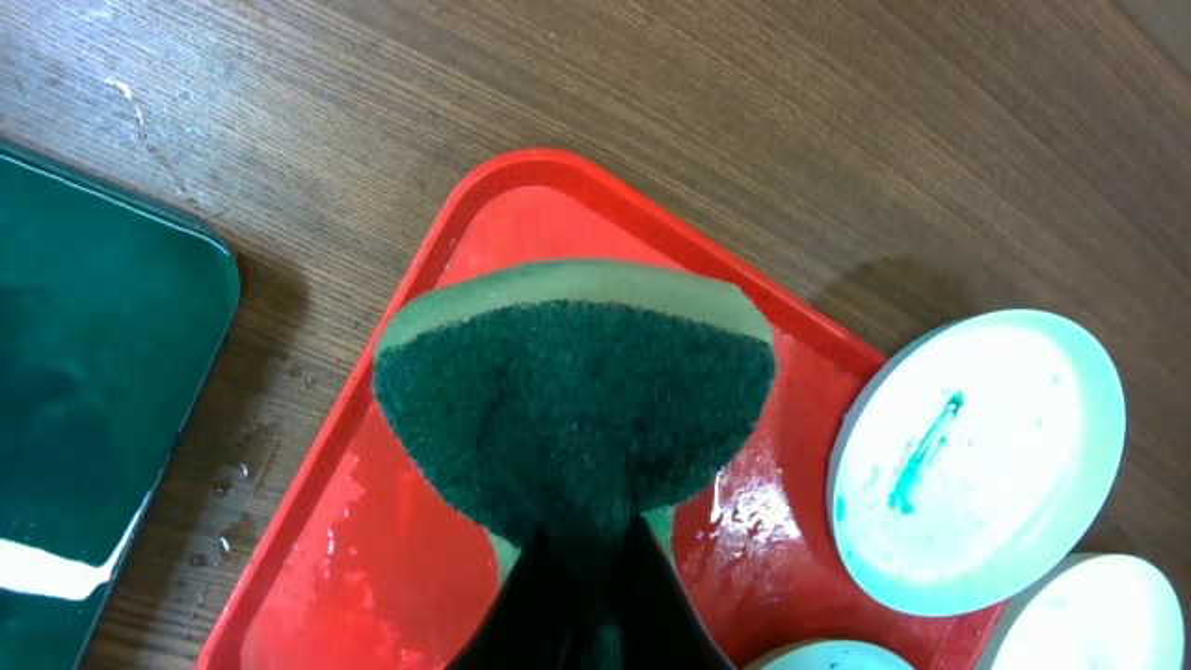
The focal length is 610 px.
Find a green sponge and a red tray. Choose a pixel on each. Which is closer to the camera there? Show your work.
Green sponge: at (577, 373), depth ≈ 8.2 cm
Red tray: at (365, 589), depth ≈ 27.7 cm
Depths: 8.2 < 27.7
Closer: green sponge
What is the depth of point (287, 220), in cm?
25.1
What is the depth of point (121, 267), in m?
0.232
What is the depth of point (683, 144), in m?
0.298
